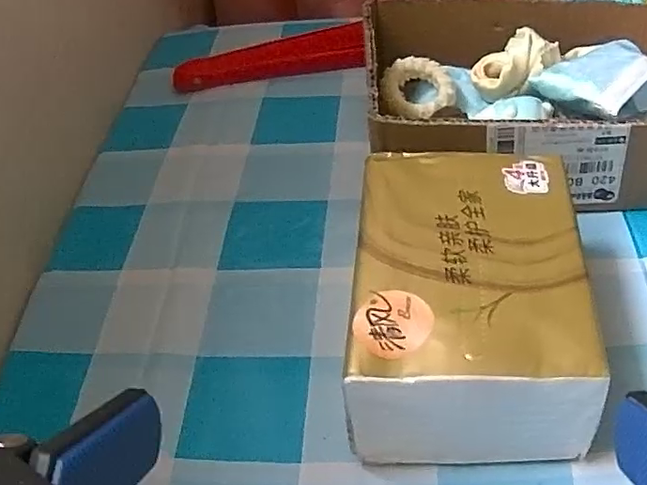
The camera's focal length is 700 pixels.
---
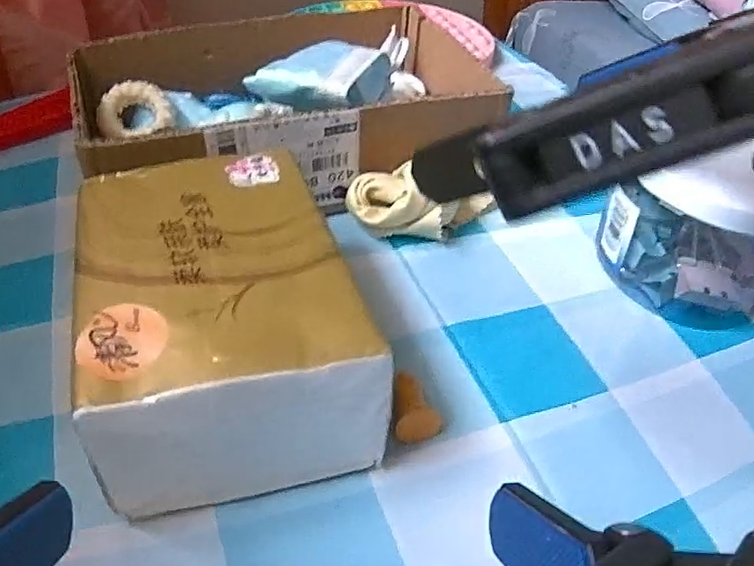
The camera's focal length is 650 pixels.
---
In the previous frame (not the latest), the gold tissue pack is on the right.
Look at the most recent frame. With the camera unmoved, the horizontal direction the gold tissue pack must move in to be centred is right.
